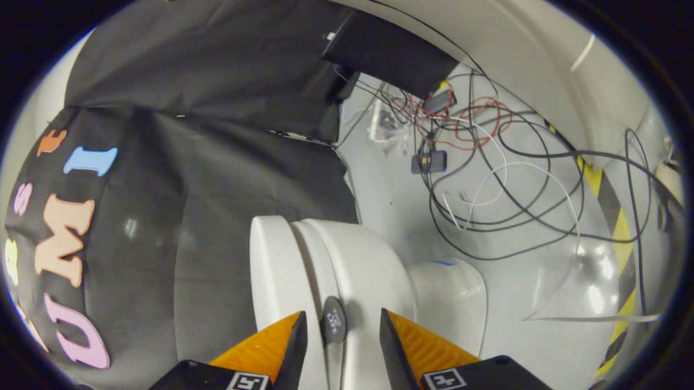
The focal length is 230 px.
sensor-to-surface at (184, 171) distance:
29.6 inches
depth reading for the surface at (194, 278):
22.3 inches
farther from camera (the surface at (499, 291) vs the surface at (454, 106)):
the surface at (454, 106)
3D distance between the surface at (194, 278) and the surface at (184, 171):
18.5 inches
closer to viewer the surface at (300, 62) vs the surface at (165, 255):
the surface at (165, 255)
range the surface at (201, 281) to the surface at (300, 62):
43.3 inches
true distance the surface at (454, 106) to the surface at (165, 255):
36.7 inches
